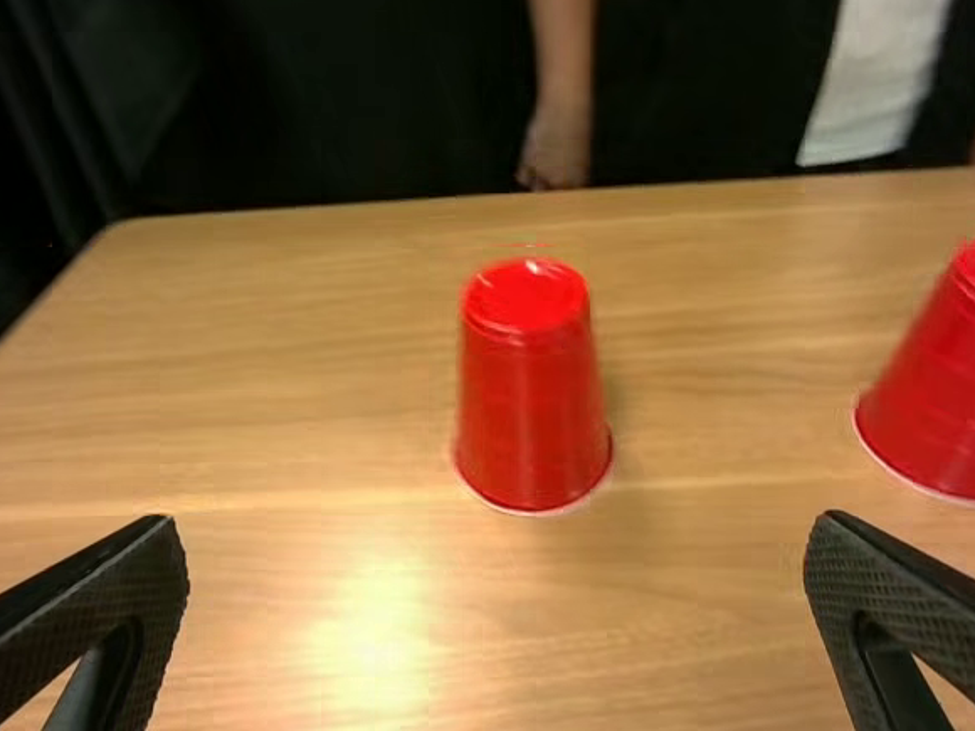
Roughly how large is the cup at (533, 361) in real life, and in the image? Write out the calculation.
Physical span ≈ 13.5 cm
Edges: (533, 259), (533, 513)
Span in the image = 513 - 259 = 254 px
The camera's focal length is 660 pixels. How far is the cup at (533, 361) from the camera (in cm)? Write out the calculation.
Depth = focal length · physical span / span in the image = 660 · 13.5 / 254 = 35.1 cm
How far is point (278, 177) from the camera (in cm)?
72.5
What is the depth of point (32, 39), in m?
0.636
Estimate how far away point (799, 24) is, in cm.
59.0
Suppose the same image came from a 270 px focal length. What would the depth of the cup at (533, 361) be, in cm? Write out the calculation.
Depth = focal length · physical span / span in the image = 270 · 13.5 / 254 = 14.4 cm
